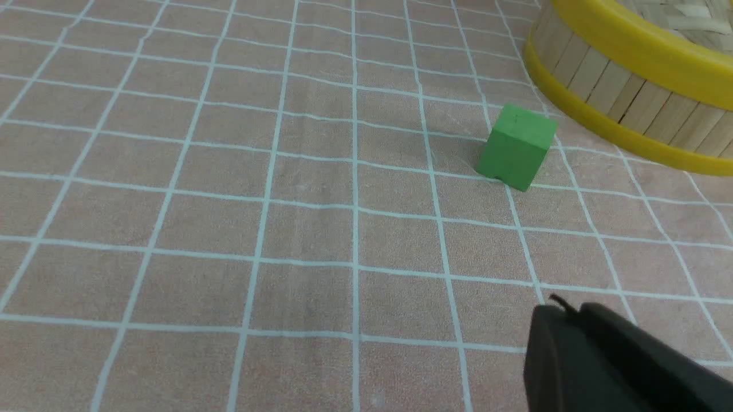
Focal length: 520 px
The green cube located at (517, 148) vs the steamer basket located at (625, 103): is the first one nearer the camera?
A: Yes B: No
A: Yes
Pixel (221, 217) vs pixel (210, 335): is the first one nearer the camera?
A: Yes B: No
B: No
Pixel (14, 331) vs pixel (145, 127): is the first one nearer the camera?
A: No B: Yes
B: Yes
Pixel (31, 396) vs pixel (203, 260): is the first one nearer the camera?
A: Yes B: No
A: Yes
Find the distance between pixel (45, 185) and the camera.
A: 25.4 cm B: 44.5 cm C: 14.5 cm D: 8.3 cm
A: 25.4 cm
